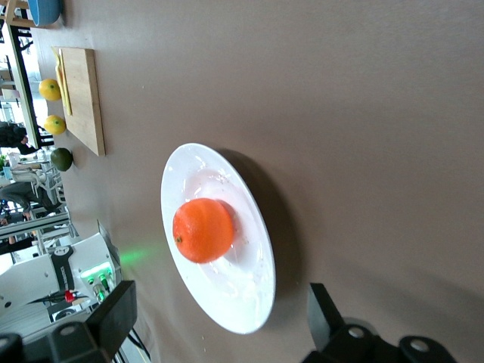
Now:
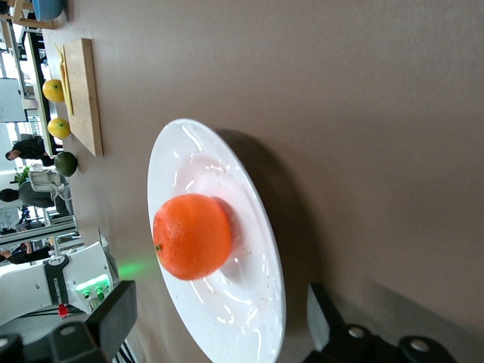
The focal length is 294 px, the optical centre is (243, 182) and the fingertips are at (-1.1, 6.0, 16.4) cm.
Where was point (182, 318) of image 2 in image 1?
[192, 293]
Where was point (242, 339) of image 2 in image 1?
[242, 306]
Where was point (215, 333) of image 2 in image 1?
[220, 303]
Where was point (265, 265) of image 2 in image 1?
[259, 251]
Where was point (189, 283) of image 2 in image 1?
[197, 266]
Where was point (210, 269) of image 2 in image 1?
[218, 255]
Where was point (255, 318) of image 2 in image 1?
[252, 290]
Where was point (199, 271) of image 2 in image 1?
[210, 256]
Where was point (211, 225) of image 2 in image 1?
[219, 222]
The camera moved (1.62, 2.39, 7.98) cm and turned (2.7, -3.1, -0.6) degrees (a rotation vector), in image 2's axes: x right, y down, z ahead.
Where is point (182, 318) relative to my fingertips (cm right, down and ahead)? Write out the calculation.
In image 1: (192, 293)
Lens distortion: small
Corrected for the turn = (192, 293) rotated by (-2.7, 3.1, 0.6) degrees = (206, 308)
Disparity in x = 206 - 182 = 24 px
Pixels from centre = 206 - 243 = -37 px
Depth = (focal length * move right - pixels from centre * move ahead) / disparity = (294 * 1.62 - (-37) * 7.98) / 24 = (476.28 - (-295.26)) / 24 = 771.54 / 24 = 32.1 cm
Right of the camera = (x - centre x) * depth / focal length = (182 - 243) * 32.1 / 294 = -6.7 cm
Down from the camera = (y - centre y) * depth / focal length = (318 - 182) * 32.1 / 294 = 14.8 cm
Offset = (right, down, depth) - fingertips = (-6.7, 14.8, 32.1) - (-1.1, 6.0, 16.4) = (-5.6, 8.8, 15.7) cm
Is that point where the fingertips would close? no
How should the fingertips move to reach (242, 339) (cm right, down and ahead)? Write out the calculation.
In image 1: (242, 306)
Lens distortion: small, but the parallax is too slight for a reliable depth
Depth ≈ 24.3 cm
Right of the camera = (x - centre x) * depth / focal length = (242 - 243) * 24.3 / 294 = -0.1 cm
Down from the camera = (y - centre y) * depth / focal length = (339 - 182) * 24.3 / 294 = 13.0 cm
Offset = (right, down, depth) - fingertips = (-0.1, 13.0, 24.3) - (-1.1, 6.0, 16.4) = (1.0, 7.0, 7.9) cm
Is that point where the fingertips would close? no
